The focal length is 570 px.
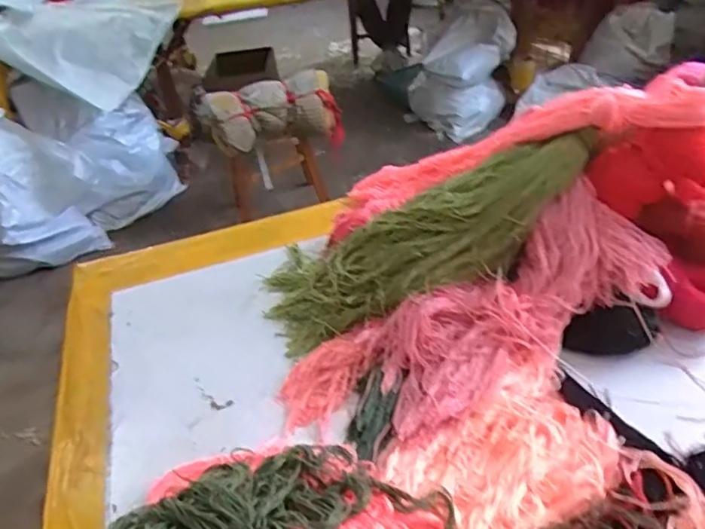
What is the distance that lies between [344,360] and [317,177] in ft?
5.410

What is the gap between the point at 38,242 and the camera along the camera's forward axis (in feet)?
5.855

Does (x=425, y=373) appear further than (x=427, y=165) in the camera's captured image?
No

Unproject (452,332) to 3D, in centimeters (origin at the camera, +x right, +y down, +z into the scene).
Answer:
(8.9, 6.1, 50.7)

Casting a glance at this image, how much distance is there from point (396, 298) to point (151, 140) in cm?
183.1

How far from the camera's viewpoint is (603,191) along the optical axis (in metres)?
0.526

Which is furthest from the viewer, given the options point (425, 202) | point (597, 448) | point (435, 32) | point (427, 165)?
point (435, 32)

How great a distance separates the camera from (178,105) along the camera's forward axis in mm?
2191

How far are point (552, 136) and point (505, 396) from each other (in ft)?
0.809

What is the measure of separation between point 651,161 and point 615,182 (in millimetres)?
37

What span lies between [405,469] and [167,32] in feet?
6.310

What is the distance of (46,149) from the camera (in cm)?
165.9

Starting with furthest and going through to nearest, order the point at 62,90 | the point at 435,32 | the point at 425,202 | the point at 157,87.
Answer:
the point at 435,32
the point at 157,87
the point at 62,90
the point at 425,202

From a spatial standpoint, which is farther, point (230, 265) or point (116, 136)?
point (116, 136)

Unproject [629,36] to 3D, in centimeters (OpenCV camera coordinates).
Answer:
(119.8, -98.6, 245.1)

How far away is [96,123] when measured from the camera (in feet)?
6.589

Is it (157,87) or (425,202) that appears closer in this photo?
(425,202)

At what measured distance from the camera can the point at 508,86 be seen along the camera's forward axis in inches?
104.84

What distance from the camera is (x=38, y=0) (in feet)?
6.893

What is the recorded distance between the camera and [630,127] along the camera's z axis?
1.594ft

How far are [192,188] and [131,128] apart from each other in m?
0.398

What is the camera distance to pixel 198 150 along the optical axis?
240.6 cm

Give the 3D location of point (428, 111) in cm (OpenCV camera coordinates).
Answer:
(33.7, -67.8, 251.9)
